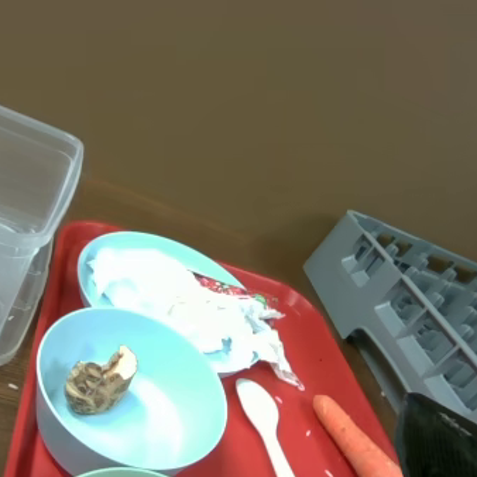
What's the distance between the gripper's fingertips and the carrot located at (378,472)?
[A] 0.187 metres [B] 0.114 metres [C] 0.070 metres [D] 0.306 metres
D
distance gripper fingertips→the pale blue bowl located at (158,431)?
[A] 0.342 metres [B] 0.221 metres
B
